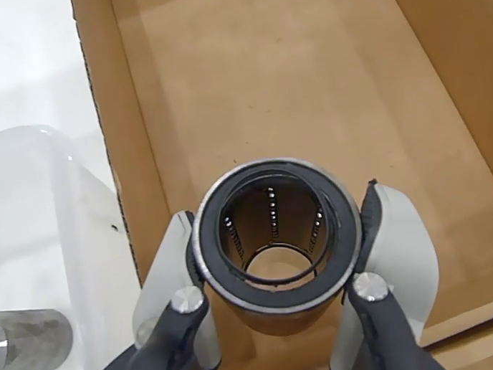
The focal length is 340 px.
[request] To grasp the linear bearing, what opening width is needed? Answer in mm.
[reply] 52 mm
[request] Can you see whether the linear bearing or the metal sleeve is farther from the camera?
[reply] the metal sleeve
